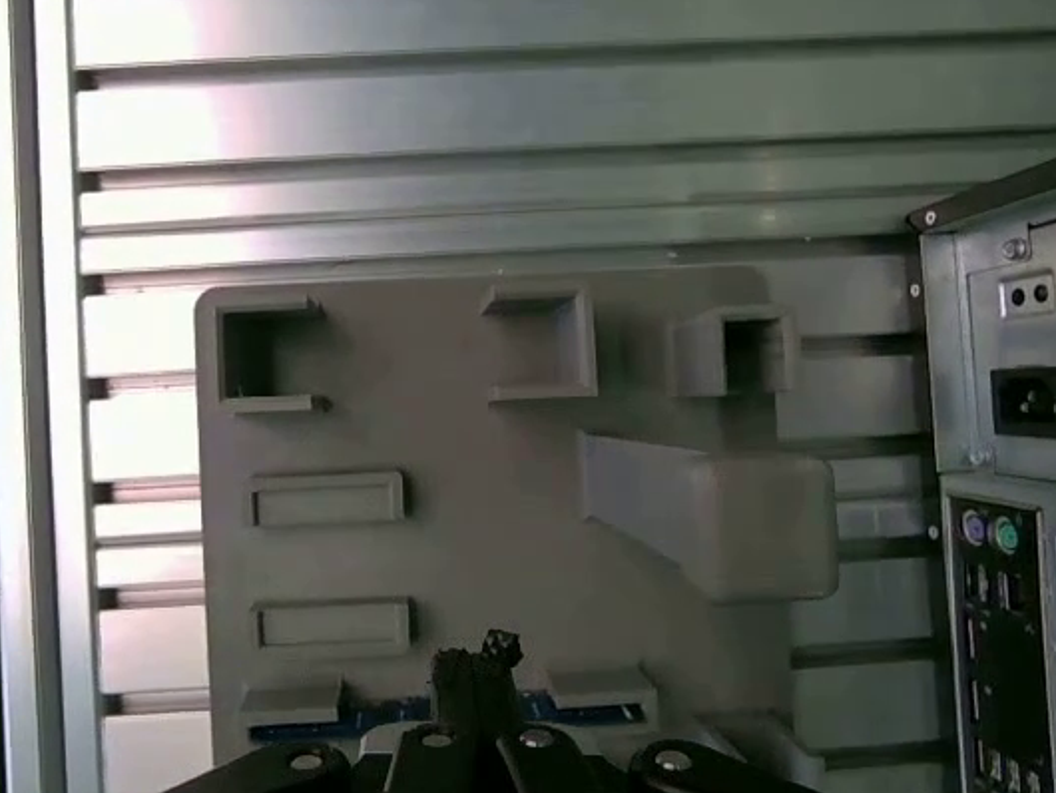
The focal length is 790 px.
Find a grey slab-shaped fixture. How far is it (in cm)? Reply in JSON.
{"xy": [746, 523], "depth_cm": 15.7}
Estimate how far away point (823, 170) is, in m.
0.309
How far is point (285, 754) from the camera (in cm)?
10.8
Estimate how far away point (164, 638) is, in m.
0.297
